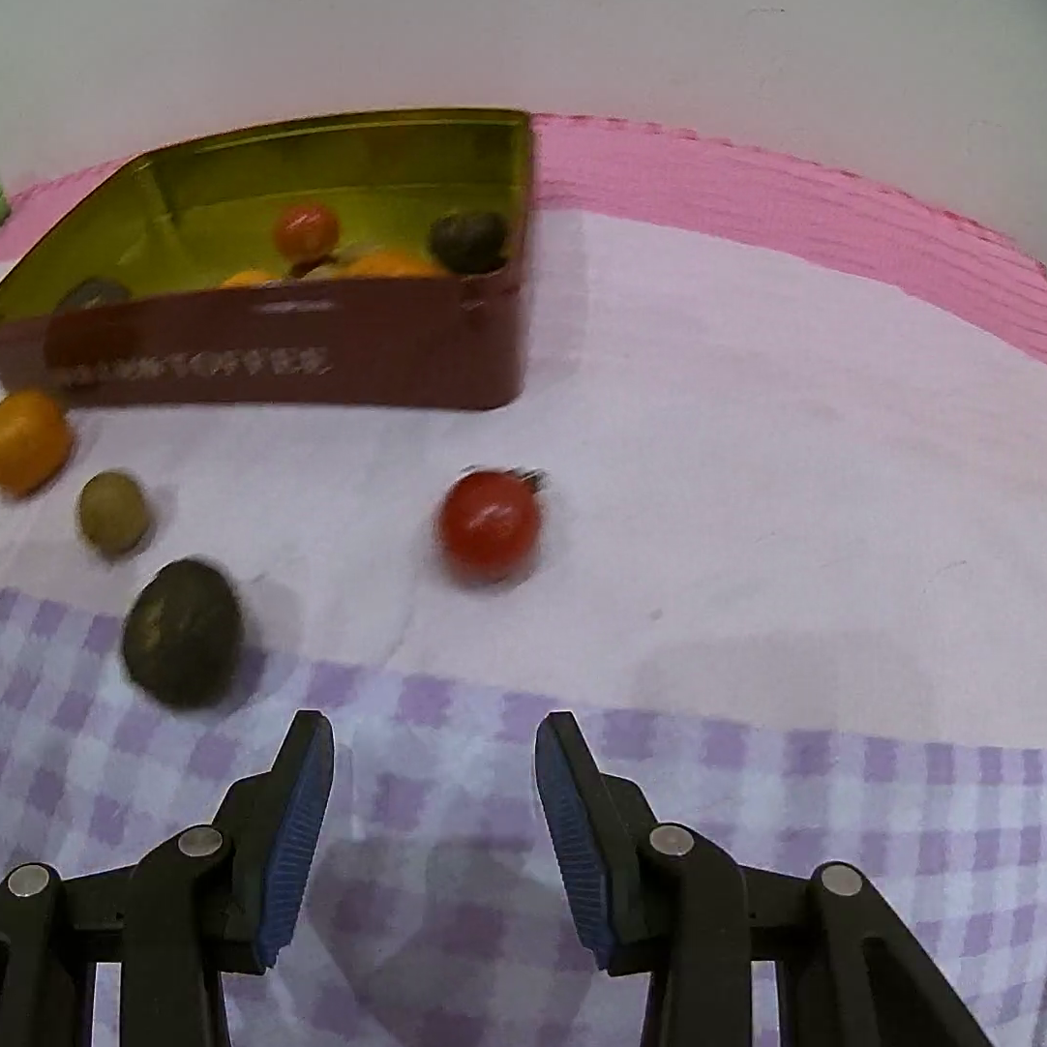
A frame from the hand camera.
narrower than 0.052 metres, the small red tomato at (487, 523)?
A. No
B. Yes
B
